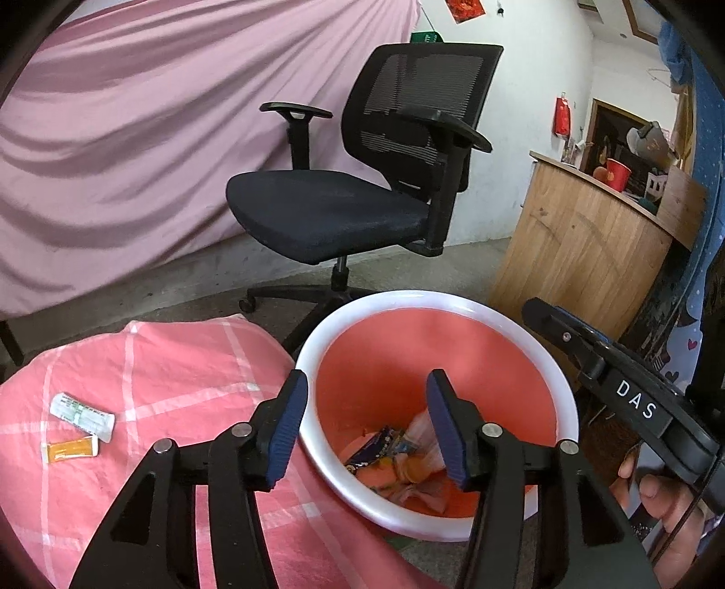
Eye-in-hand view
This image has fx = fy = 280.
deeper of the pink checked cloth at <159, 363> and the wooden counter at <580, 254>: the wooden counter
deeper of the surface at <375, 364> and the surface at <173, 229>: the surface at <173, 229>
deeper of the surface at <584, 288> and the black office chair at <326, 218>: the surface at <584, 288>
deeper of the surface at <497, 153> and the surface at <302, 261>: the surface at <497, 153>
deeper of the surface at <413, 473> and the surface at <183, 436>: the surface at <413, 473>
